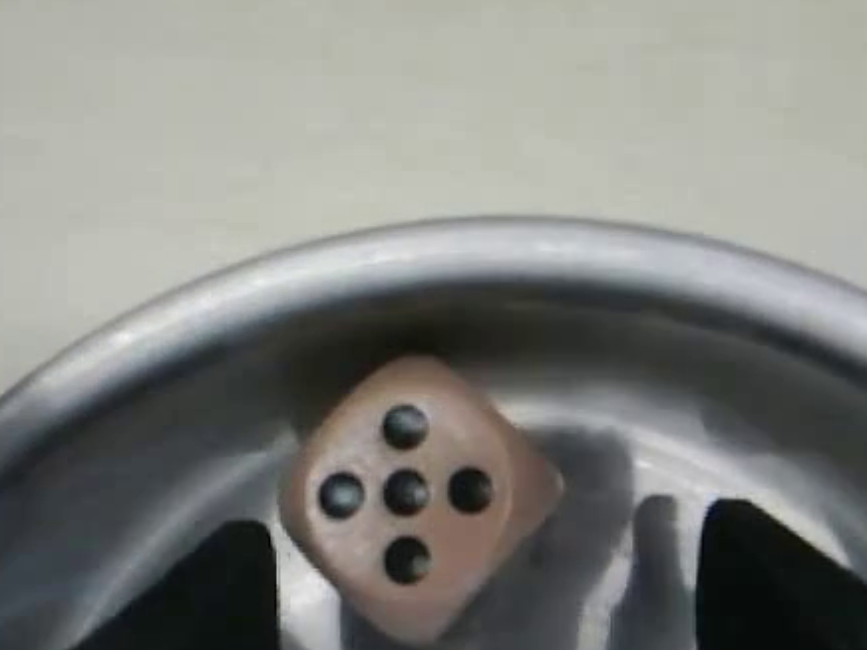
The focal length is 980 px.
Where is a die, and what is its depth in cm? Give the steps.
Location: (416, 487)
Edges: (333, 582), (493, 404)
Apparent size = √((493 - 333)² + (582 - 404)²) = 239 px
Real size ≈ 3.0 cm
Distance = focal length · real size / apparent size = 980 · 3.0 / 239 = 12.3 cm
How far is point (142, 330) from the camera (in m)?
0.11
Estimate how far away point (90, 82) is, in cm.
16.5
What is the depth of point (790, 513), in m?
0.14
